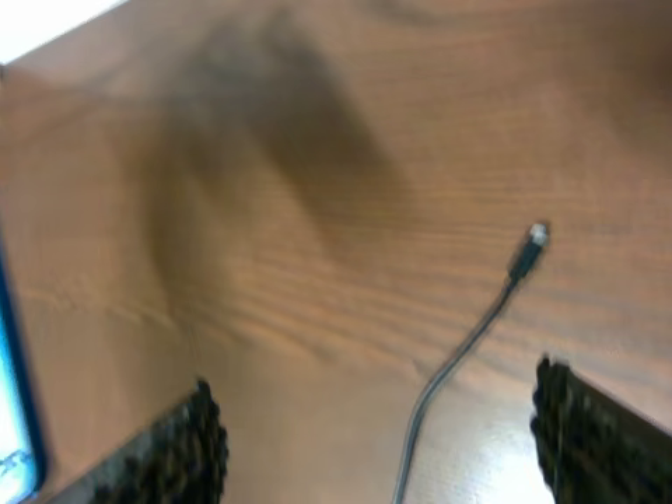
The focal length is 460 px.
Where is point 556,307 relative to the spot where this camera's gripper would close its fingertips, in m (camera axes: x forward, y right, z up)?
(0.135, 0.110, 0.006)

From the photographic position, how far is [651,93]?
0.683 ft

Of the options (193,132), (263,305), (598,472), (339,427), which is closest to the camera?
(598,472)

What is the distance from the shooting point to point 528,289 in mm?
239

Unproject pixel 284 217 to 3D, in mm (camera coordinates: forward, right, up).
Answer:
(347, -38, 26)

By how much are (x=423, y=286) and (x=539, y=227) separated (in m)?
0.08

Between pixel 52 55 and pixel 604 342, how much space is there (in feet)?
2.30

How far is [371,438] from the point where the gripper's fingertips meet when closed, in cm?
21.8

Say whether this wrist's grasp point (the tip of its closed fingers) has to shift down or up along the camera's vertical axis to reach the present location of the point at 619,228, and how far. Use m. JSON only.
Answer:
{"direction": "up", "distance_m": 0.046}

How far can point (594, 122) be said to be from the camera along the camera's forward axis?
0.22 m

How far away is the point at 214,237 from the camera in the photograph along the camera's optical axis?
0.40 meters

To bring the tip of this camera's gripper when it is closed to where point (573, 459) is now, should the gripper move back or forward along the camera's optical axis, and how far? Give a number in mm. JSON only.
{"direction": "back", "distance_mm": 27}

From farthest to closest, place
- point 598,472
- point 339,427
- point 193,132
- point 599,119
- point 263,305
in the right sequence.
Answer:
point 193,132, point 263,305, point 339,427, point 599,119, point 598,472

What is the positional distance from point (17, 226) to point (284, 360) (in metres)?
0.52

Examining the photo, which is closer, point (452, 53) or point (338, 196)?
point (452, 53)

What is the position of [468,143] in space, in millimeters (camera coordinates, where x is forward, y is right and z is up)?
(263, 78, 64)

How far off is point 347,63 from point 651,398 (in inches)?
10.65

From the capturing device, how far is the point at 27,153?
64.1cm

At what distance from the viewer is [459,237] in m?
0.26

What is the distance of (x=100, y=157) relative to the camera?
52.0cm

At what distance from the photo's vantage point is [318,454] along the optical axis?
320 millimetres

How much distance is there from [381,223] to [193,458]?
226 millimetres

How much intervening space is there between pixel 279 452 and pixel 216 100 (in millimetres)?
296

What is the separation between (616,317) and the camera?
8.40 inches

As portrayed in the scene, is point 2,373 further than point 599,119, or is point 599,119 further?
point 599,119

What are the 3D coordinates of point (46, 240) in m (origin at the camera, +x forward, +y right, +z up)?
(0.595, -0.366, 0.015)

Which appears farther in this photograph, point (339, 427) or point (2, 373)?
point (339, 427)
